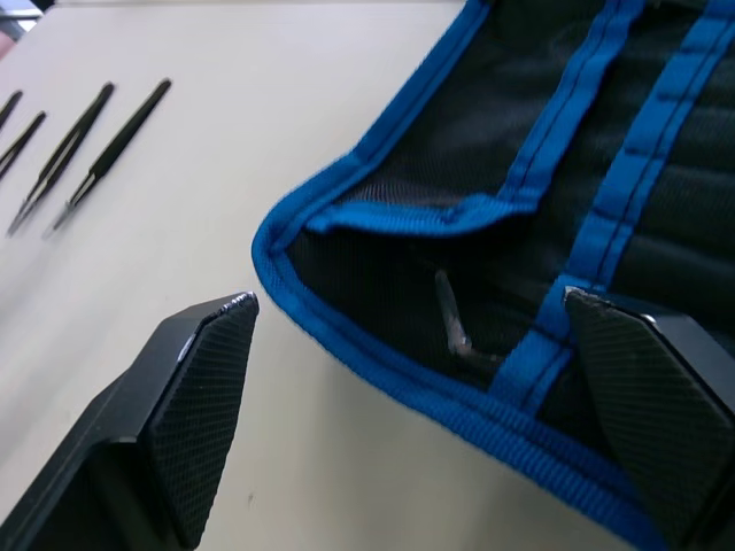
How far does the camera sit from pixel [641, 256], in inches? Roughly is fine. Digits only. 4
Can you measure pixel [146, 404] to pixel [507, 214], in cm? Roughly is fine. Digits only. 9
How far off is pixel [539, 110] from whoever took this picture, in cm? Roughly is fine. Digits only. 13
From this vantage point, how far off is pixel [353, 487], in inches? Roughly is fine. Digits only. 4
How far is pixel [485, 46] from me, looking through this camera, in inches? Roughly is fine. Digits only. 6
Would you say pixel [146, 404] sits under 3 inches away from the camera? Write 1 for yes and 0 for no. 1
